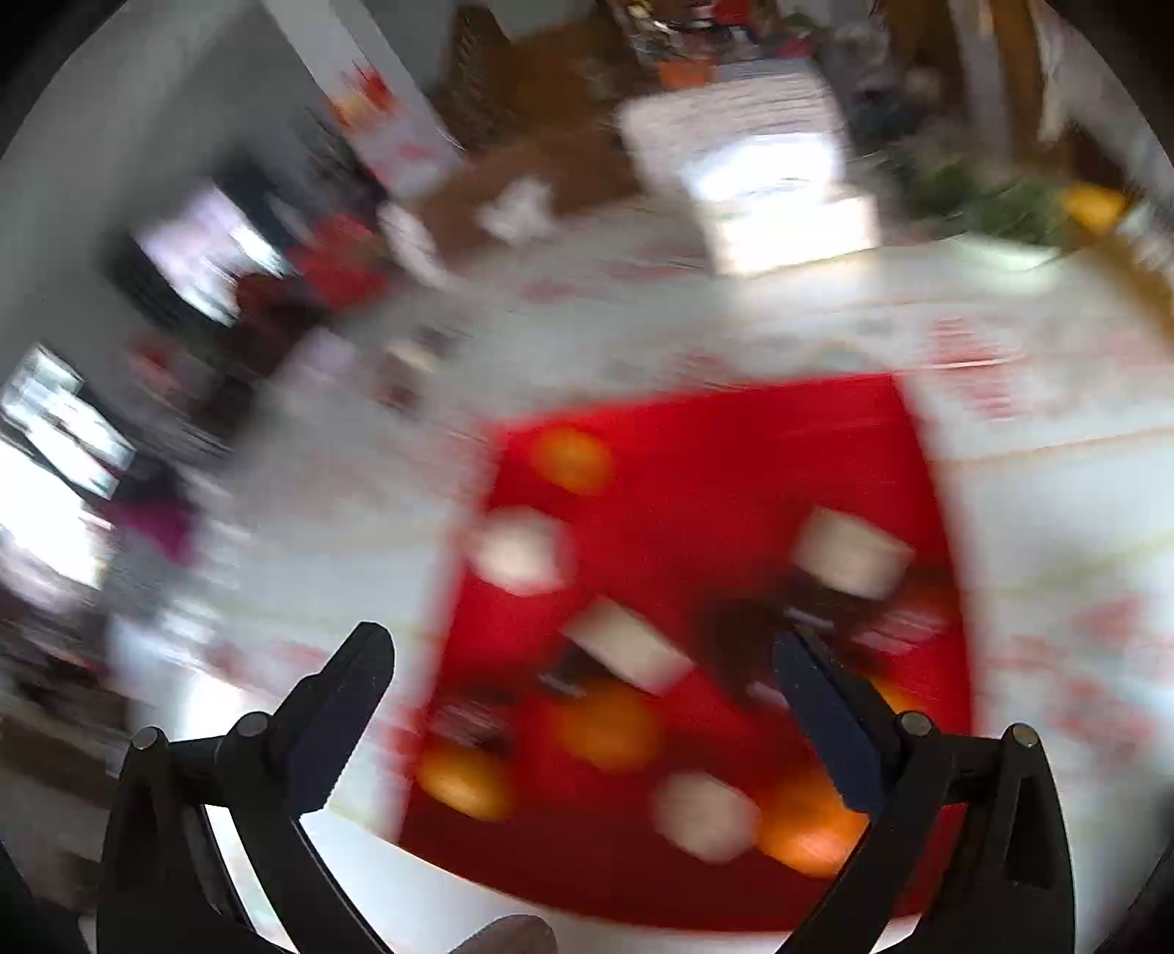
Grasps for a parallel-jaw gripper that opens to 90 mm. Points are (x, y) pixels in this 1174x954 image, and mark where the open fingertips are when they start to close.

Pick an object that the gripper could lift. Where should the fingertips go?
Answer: [[561, 768], [660, 608]]

